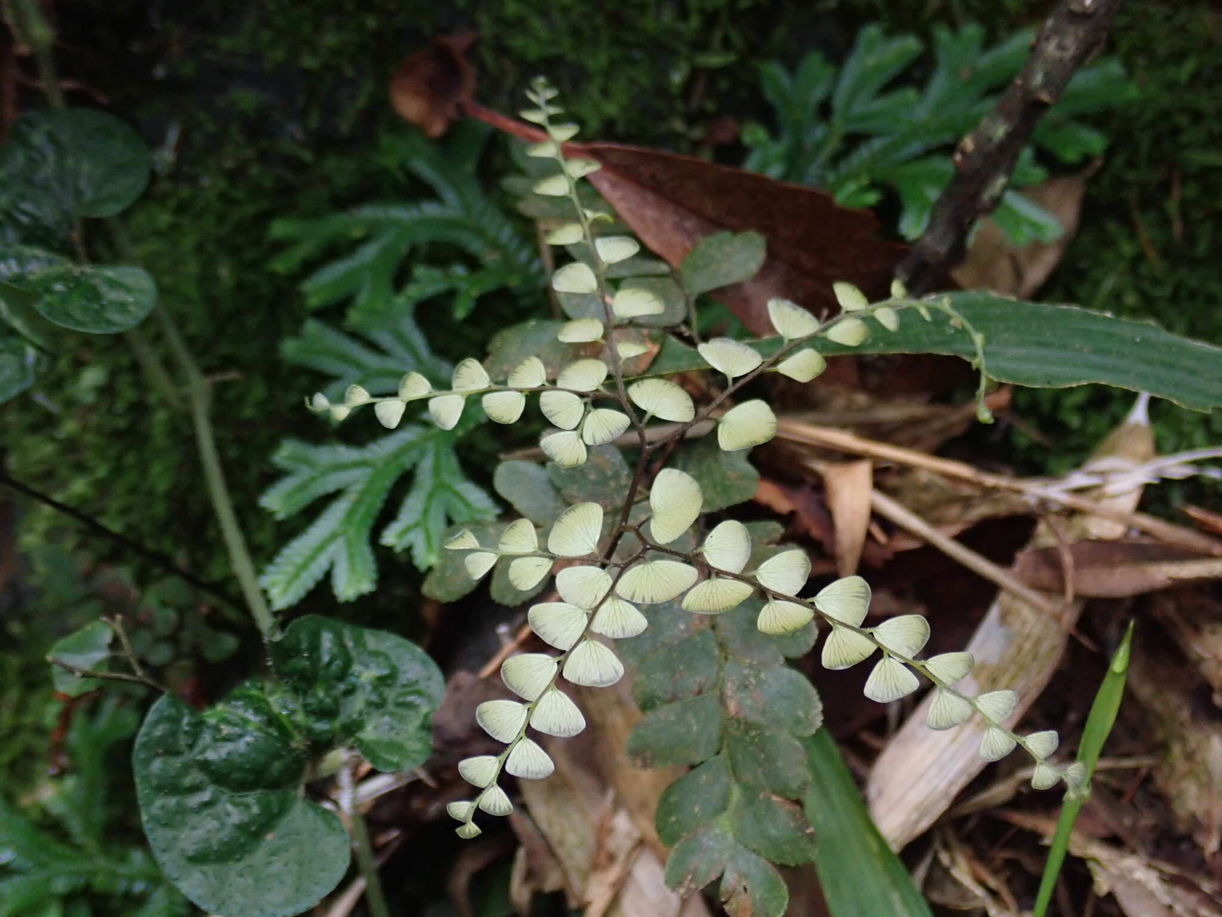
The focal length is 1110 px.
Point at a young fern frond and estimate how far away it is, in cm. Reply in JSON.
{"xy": [664, 502], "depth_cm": 18.1}
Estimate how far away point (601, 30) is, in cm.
29.2
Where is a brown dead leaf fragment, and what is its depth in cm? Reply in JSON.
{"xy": [734, 205], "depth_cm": 25.9}
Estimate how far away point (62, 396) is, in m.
0.287
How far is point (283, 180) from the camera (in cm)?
29.6
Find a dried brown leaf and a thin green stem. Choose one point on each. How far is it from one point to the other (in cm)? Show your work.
Dried brown leaf: at (848, 508), depth ~ 24.3 cm
Thin green stem: at (216, 477), depth ~ 26.6 cm
Offset across the image ~ 14.7 cm
Depth offset = 26.6 - 24.3 = 2.3 cm
Distance = sqrt(offset across the image**2 + depth offset**2) = sqrt(14.7**2 + 2.3**2) = 14.9 cm
